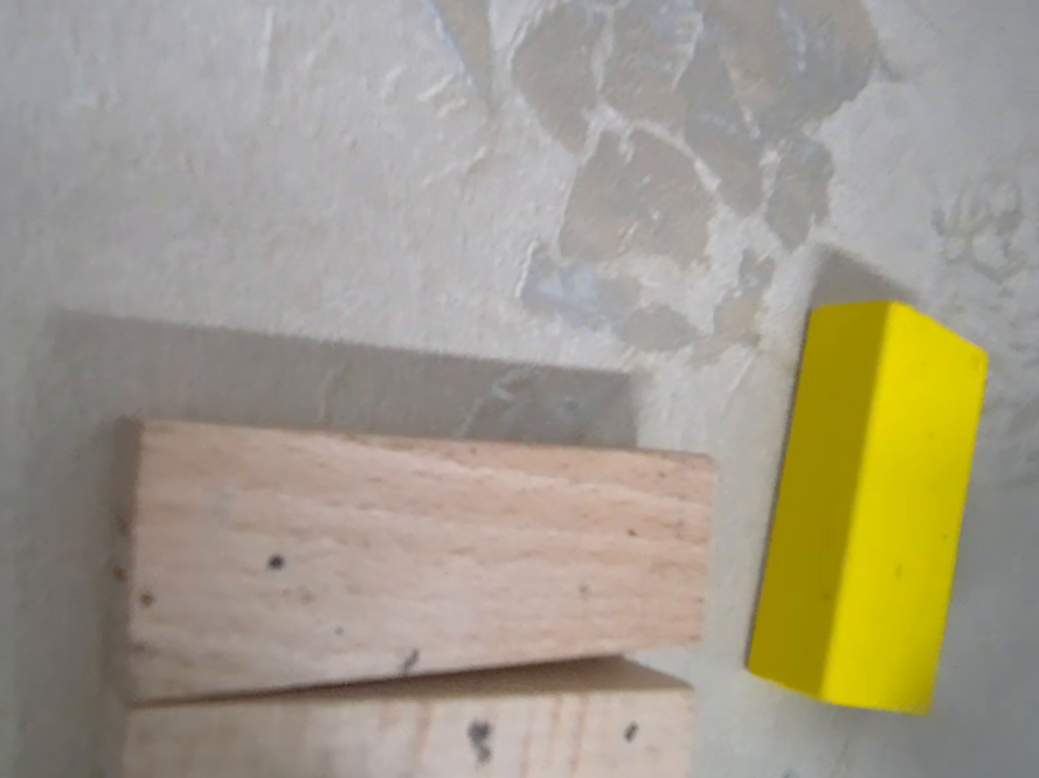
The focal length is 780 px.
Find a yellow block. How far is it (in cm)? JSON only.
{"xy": [854, 594], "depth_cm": 12.3}
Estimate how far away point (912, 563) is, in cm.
12.9
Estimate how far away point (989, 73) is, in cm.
16.2
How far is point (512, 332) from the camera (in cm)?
10.8
